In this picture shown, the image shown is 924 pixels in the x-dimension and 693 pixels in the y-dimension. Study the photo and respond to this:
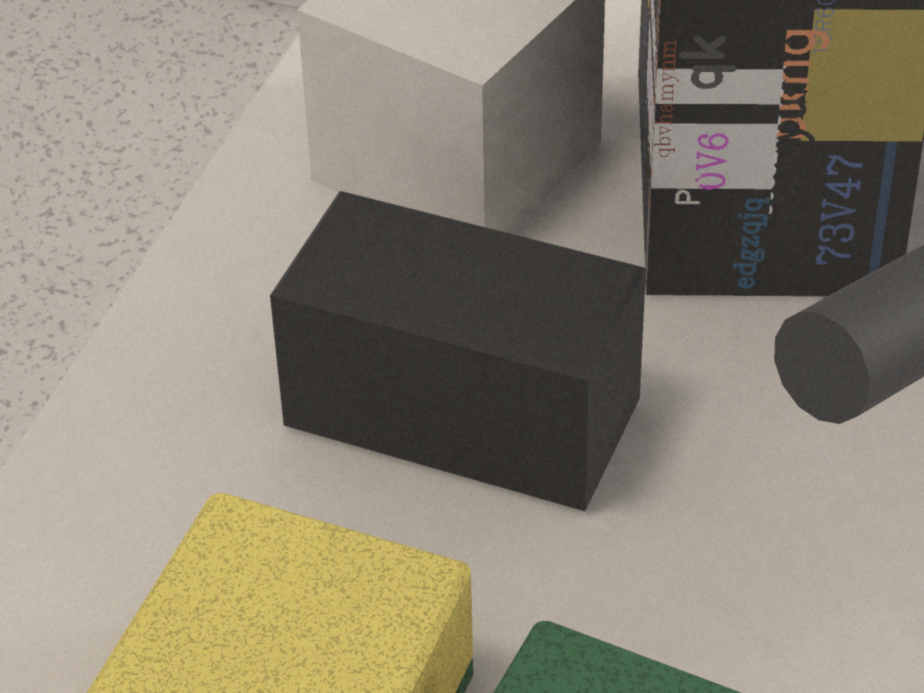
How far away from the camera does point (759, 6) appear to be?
566 millimetres

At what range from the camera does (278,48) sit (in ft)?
7.386

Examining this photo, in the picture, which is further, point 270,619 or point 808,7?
point 808,7

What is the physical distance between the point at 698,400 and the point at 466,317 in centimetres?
7.9

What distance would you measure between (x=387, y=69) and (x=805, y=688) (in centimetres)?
20.0

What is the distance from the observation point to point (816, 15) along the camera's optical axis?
567 millimetres

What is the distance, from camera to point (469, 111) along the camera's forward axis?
0.614 metres

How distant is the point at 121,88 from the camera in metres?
2.211

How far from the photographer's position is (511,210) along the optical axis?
649 millimetres

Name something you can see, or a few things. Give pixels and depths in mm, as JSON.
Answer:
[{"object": "block", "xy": [460, 347], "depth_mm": 555}]

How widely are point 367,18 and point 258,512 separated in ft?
0.526

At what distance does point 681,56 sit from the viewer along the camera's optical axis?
0.577 meters

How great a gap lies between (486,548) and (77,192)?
62.35 inches

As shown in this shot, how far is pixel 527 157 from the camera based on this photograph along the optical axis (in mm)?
644

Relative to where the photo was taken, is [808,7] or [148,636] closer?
[148,636]

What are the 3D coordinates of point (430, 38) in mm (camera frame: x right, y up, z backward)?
(-8, 82, -620)

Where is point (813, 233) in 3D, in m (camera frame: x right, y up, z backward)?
(0.093, 0.030, -0.616)
